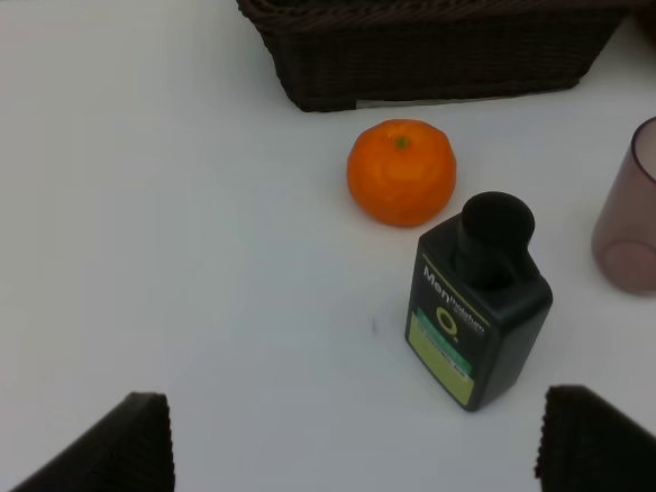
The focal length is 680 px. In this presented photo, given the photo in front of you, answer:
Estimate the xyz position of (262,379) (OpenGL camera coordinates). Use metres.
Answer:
(-0.038, -0.078, -0.398)

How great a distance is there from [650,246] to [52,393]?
35.0 centimetres

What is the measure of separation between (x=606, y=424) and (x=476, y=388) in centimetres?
26.2

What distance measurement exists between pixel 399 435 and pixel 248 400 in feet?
0.286

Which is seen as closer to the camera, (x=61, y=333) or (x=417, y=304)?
(x=417, y=304)

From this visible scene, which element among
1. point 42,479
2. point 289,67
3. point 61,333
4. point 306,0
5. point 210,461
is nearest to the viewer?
point 42,479

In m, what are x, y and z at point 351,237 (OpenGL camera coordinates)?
(0.016, 0.006, -0.461)

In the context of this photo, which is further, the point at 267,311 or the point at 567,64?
the point at 567,64

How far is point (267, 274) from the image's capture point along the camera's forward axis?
1.453 feet

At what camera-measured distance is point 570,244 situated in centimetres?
45.8

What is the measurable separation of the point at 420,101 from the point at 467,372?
26.1 cm

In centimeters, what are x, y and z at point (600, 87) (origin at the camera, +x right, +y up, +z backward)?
(22.1, 12.9, -55.4)

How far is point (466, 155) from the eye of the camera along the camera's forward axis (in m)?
0.508

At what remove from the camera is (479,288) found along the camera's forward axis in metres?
0.317

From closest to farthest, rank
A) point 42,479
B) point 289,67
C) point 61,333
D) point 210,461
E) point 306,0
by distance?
1. point 42,479
2. point 210,461
3. point 61,333
4. point 289,67
5. point 306,0

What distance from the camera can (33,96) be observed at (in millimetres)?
542

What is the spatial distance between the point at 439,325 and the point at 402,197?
0.357ft

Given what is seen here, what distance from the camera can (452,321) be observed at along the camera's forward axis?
343 millimetres

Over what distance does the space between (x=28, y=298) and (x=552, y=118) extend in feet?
1.306

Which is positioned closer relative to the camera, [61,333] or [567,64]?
[61,333]

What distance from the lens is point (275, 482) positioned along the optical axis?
0.363m

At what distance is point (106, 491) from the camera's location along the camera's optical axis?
0.092 m

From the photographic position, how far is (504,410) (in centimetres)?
38.7
